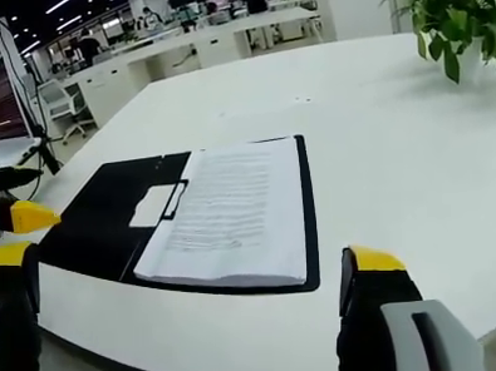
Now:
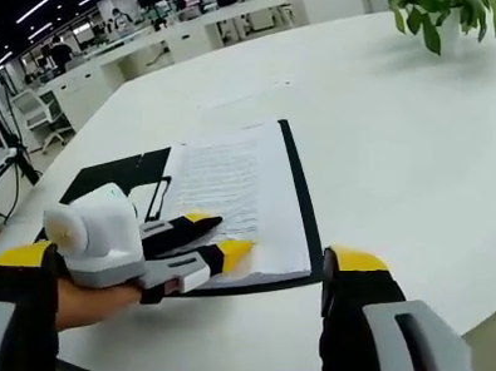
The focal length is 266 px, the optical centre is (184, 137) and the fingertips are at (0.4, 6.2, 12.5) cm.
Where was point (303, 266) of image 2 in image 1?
[299, 274]
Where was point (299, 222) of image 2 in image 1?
[302, 233]
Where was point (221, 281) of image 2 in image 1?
[225, 280]
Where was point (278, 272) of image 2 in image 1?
[278, 277]
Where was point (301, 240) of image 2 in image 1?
[302, 250]
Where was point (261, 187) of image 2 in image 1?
[271, 197]
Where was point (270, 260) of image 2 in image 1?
[272, 265]
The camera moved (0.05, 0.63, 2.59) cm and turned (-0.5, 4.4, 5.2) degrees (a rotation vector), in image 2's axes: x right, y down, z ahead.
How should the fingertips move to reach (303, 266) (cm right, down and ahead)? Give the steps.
Same point in image 1: (299, 274)
Lens distortion: too large to triangulate
Depth: about 21.9 cm
Right of the camera: about 11.6 cm
Down from the camera: about 12.7 cm
Offset = (right, down, depth) - fingertips = (11.6, 12.7, 21.9) - (0.4, 6.2, 12.5) = (11.2, 6.5, 9.4) cm
Between the fingers? no
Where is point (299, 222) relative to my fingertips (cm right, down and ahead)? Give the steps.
Same point in image 1: (302, 233)
Lens distortion: too large to triangulate
Depth: about 26.6 cm
Right of the camera: about 12.8 cm
Down from the camera: about 9.5 cm
Offset = (right, down, depth) - fingertips = (12.8, 9.5, 26.6) - (0.4, 6.2, 12.5) = (12.4, 3.3, 14.1) cm
Between the fingers? no
